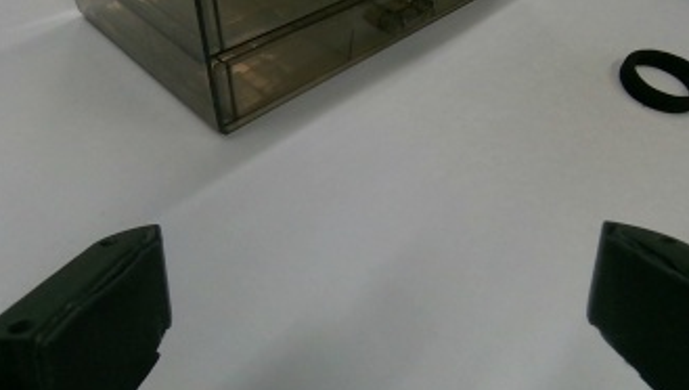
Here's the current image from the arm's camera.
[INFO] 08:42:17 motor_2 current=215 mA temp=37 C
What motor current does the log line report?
The log line reports a motor current of 215 mA.
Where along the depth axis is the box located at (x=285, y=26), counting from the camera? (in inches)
7.5
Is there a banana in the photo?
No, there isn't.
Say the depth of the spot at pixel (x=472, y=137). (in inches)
8.4
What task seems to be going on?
Possibly picking up a small object or using a drawer
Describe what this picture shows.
Two dark gripper fingers reach in over a white surface that holds a translucent smoky-brown drawer box and a black ring.
